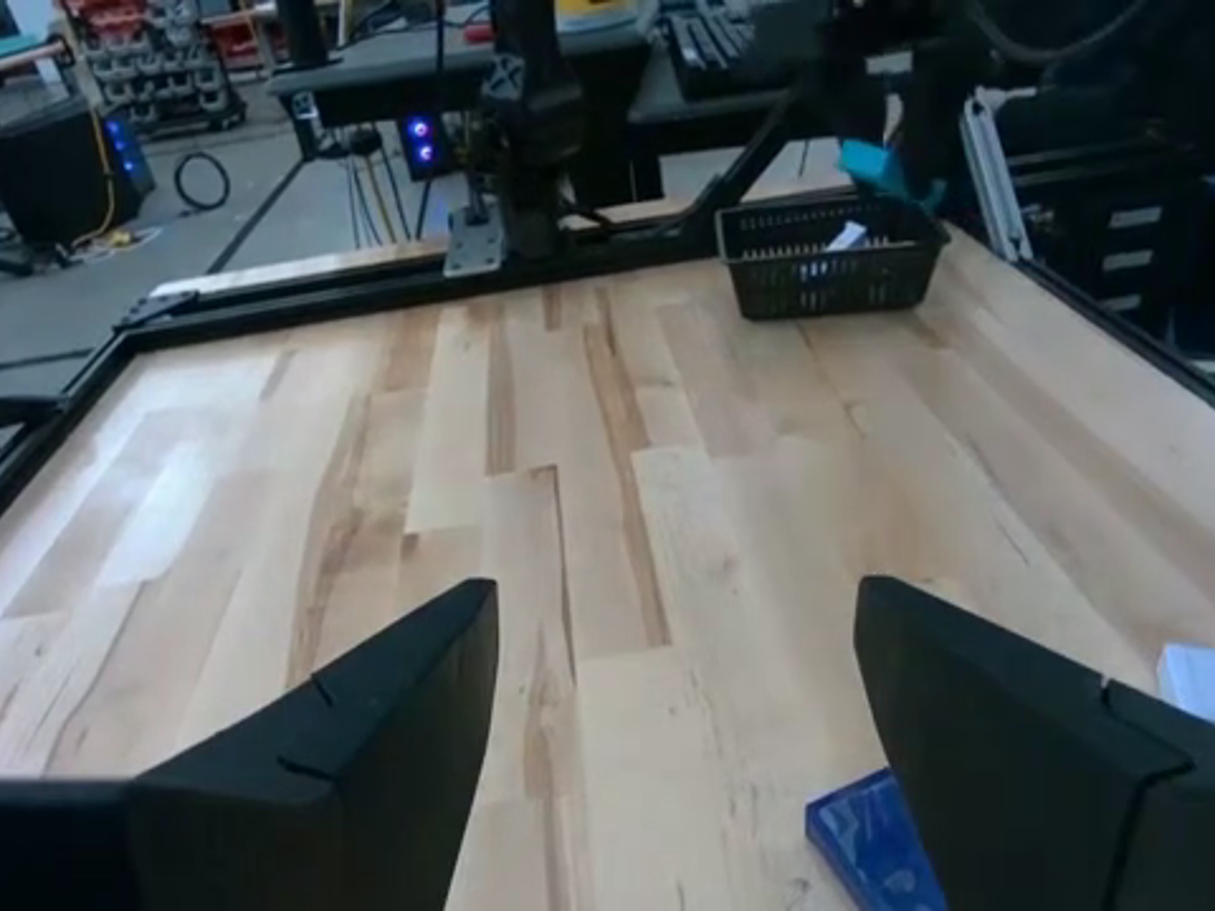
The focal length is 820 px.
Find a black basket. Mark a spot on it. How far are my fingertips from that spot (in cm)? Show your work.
Where the fingertips would meet: pixel (683, 606), depth ~ 11.0 cm
Black basket: pixel (798, 279), depth ~ 57.5 cm
Forward = object depth - fingertip depth = 57.5 - 11.0 = 46.5 cm
Right of the fingertips ~ 12.4 cm
Down from the fingertips ~ -14.8 cm
Straight-line distance = sqrt(forward**2 + right**2 + down**2) = sqrt(46.5**2 + 12.4**2 + (-14.8)**2) = 50.3 cm
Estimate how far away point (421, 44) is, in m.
1.033
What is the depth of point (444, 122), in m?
1.004
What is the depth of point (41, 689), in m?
0.387
